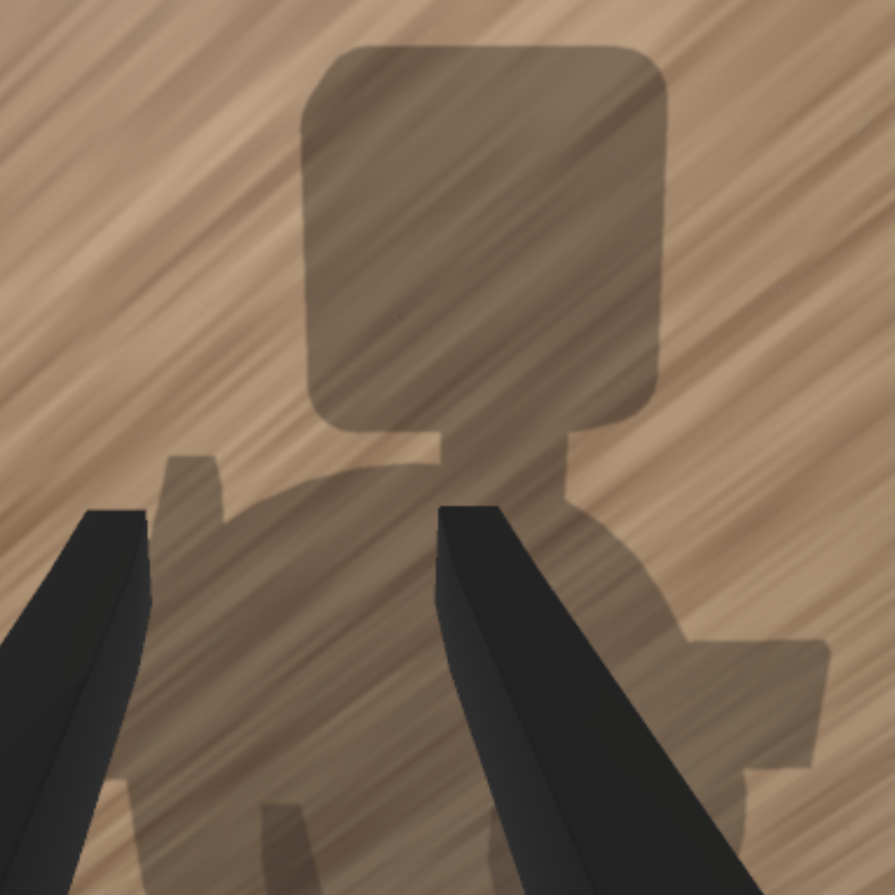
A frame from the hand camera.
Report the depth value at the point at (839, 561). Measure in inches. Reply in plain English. The image puts the point at (839, 561) at a depth of 9.3 inches.
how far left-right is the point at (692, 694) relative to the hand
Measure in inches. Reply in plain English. The TCP must translate sideways to align with the point at (692, 694), by 3.3 inches right.
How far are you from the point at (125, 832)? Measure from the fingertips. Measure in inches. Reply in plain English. The point at (125, 832) is located 4.9 inches from the end effector's fingertips.
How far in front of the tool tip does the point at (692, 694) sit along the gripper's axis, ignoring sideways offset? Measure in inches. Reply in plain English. The forward offset of the point at (692, 694) from the gripper's fingertips along the tool axis is 2.6 inches.
